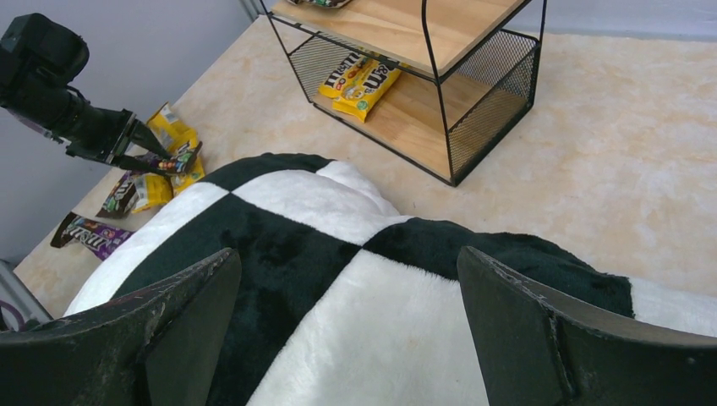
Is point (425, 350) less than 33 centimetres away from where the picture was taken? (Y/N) Y.
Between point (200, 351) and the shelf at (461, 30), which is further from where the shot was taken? My answer is the shelf at (461, 30).
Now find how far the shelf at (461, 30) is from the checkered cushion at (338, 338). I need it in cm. 28.7 centimetres or so.
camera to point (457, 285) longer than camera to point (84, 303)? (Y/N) N.
